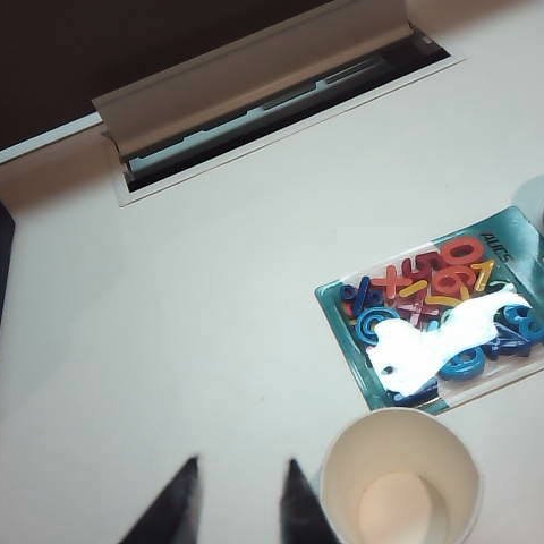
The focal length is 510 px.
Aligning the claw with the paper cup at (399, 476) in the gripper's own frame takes 7.4 centimeters to the right and 18.3 centimeters down.
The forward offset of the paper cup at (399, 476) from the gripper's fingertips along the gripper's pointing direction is 15.3 centimeters.
